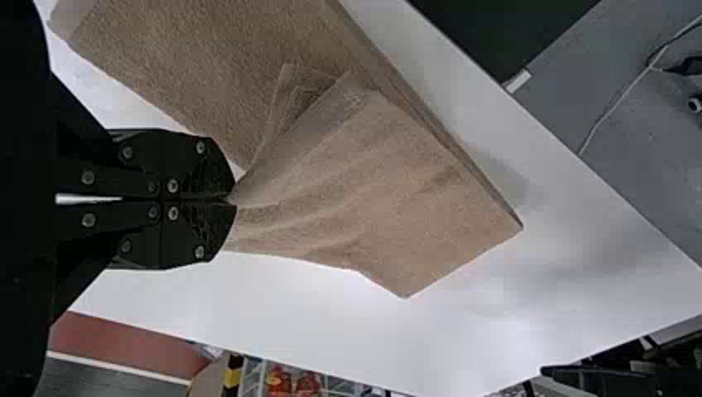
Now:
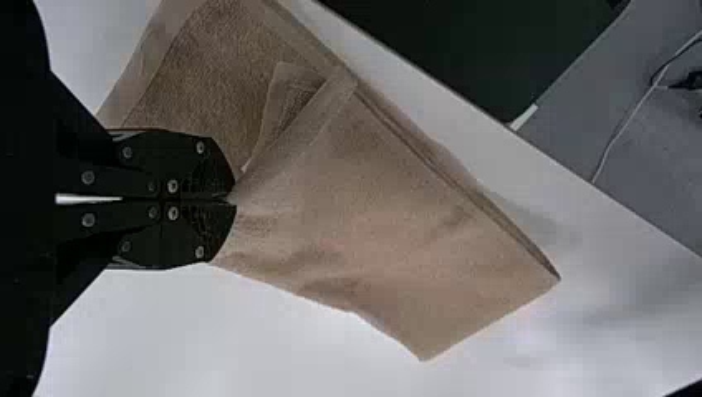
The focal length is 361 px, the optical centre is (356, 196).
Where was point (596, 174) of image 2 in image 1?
[581, 150]
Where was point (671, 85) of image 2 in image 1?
[666, 68]
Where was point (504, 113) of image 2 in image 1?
[494, 77]
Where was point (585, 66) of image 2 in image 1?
[583, 41]
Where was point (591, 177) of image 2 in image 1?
[577, 156]
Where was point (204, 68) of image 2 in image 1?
out of view
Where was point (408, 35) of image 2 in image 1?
out of view
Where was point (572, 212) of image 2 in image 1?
[534, 161]
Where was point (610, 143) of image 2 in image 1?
[598, 122]
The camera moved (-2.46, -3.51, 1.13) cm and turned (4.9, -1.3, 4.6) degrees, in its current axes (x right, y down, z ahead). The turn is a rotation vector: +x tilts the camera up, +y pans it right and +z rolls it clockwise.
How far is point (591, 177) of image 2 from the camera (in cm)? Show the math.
Match in image 1: (577, 156)
Lens distortion: small
Corrected for the turn = (577, 156) rotated by (-4.9, 1.3, -4.6) degrees = (584, 169)
Parallax in y = 169 - 177 = -8 px, too small to triangulate
Depth by eye ≈ 133.0 cm
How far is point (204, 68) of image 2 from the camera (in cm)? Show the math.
Match in image 1: out of view, so can't triangulate
Depth by eye ≈ 23.2 cm
